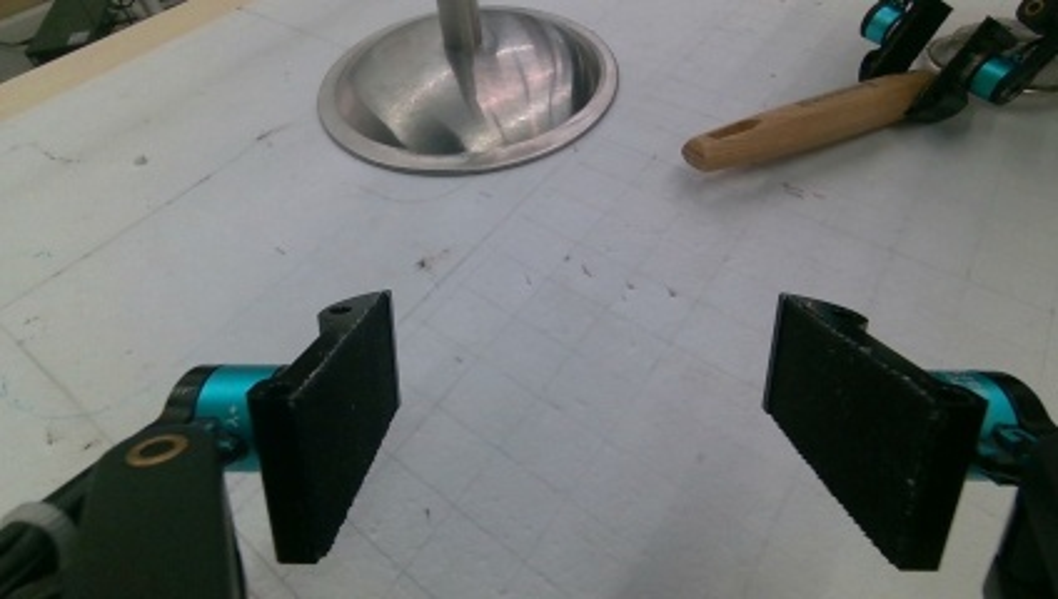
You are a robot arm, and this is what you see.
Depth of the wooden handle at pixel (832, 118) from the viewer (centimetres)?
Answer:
Along the camera's viewing axis, the wooden handle at pixel (832, 118) is 21.5 centimetres out.
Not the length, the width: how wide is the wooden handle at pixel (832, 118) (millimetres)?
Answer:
To fit around the wooden handle at pixel (832, 118), the fingers should spread 19 millimetres.
